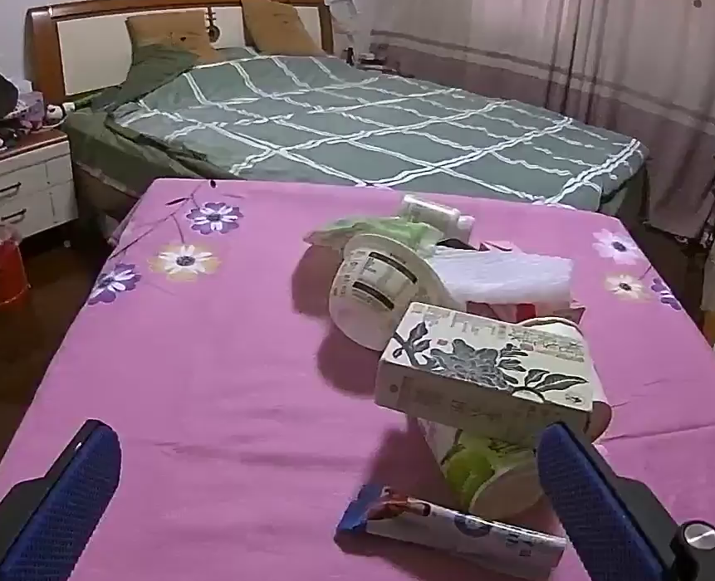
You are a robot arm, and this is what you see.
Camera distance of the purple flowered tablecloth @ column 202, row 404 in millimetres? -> 337
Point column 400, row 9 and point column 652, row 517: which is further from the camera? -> point column 400, row 9
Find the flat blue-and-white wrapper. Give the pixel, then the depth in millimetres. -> column 451, row 528, 244 mm
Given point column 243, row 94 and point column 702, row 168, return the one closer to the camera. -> point column 243, row 94
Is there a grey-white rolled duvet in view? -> no
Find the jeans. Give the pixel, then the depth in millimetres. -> not in frame
